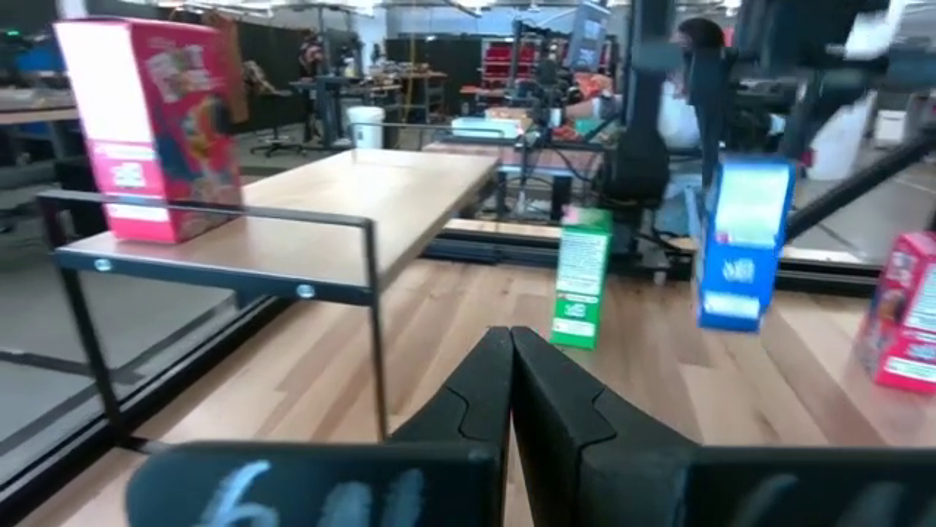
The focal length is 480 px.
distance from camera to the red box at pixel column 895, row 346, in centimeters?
about 39.8 cm
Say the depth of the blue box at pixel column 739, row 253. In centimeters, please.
about 32.8 cm
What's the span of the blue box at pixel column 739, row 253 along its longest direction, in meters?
about 0.121 m
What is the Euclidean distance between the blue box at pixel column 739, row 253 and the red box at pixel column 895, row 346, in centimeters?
about 20.2 cm
